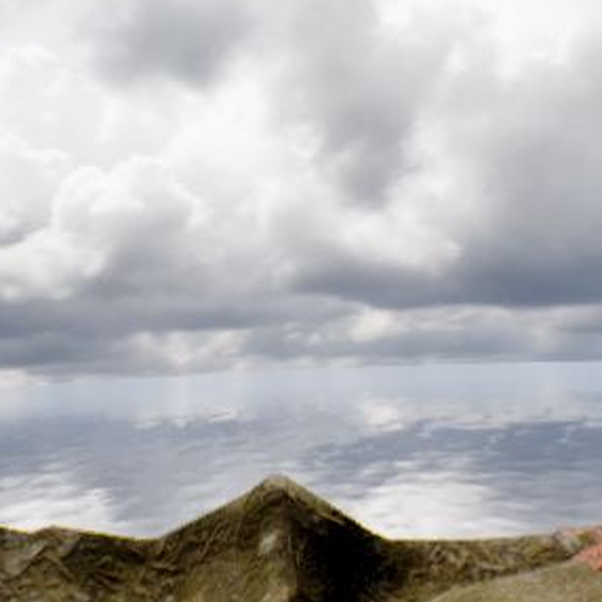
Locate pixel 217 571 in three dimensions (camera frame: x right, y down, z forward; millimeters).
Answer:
(-3629, 10689, 28296)

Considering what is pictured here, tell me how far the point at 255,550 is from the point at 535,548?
12427 millimetres

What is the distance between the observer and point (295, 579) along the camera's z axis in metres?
27.1

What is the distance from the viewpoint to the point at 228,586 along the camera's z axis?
27545 millimetres

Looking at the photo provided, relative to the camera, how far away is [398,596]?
2913 cm

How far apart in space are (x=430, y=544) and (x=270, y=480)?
24.7 ft

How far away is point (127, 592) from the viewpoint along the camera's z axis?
28.2 metres

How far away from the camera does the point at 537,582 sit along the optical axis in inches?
483

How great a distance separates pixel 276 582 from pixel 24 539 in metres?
11.5

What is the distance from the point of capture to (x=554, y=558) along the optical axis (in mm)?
31474

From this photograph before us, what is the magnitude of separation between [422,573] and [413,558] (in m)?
0.87

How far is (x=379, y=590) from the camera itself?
1141 inches

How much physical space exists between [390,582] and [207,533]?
780 centimetres

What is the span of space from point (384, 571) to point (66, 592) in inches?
510

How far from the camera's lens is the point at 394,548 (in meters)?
31.7

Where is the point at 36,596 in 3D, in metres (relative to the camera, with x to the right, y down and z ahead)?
(-10.54, 11.42, 26.85)

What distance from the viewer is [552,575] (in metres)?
12.4

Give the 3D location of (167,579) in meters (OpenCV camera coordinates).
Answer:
(-5.77, 11.29, 28.76)
